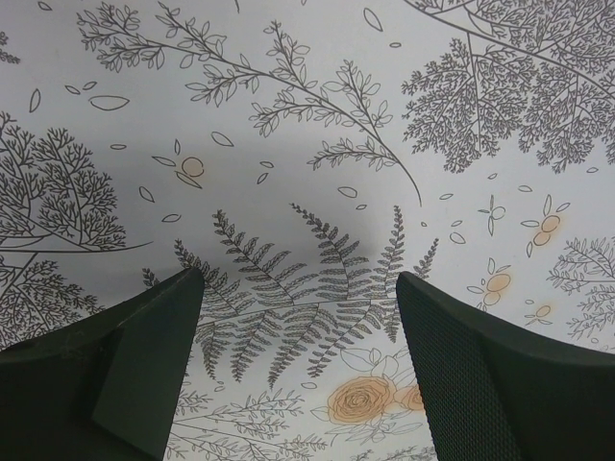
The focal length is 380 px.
**Identify whichever of the spot at 495,325 and the patterned cloth near 299,173 lies farther from the camera. Use a full sentence.**
Between the spot at 495,325 and the patterned cloth near 299,173, the one lying at greater depth is the patterned cloth near 299,173.

**distance from camera to the spot at 471,125? A rough figure will do. Use a full sentence.**
In this image, the depth of the spot at 471,125 is roughly 6 inches.

**Farther one, the spot at 69,87 or the spot at 430,225? Use a full sentence.**
As for the spot at 69,87 and the spot at 430,225, the farther away is the spot at 430,225.

**Find the depth of the spot at 303,184. A rough figure will do. Use a full sentence.**
The spot at 303,184 is at a depth of 6 inches.

**Say whether the spot at 203,442 is located less than 20 inches from the camera that shot this. True or false?**
true

**Estimate how far from the lens the spot at 233,243 is. A rough figure will do. Use a full sentence.**
The depth at the spot at 233,243 is 6 inches.

